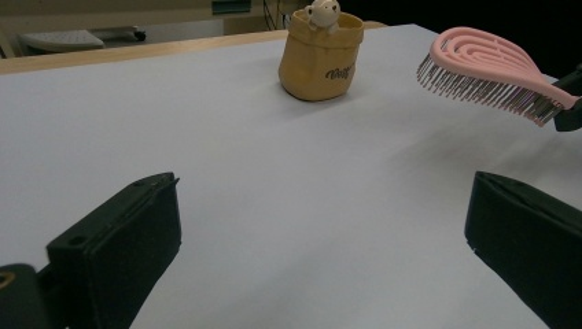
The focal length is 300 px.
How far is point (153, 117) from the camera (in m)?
0.27
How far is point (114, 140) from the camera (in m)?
0.24
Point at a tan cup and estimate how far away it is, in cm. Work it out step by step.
Location: (320, 54)
Opposite edges: (284, 46), (355, 63)
Size in pixels = sqrt((355 - 284)^2 + (63 - 46)^2) = 73 px
True size ≈ 7.7 cm
Distance = focal length * true size / size in pixels = 300 * 7.7 / 73 = 31.6 cm
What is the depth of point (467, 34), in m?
0.24
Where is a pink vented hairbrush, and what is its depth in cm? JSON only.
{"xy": [475, 67], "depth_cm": 20.5}
